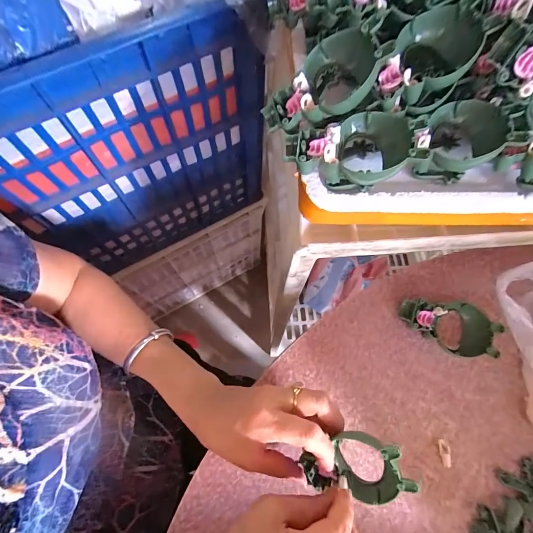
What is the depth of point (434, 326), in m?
0.313
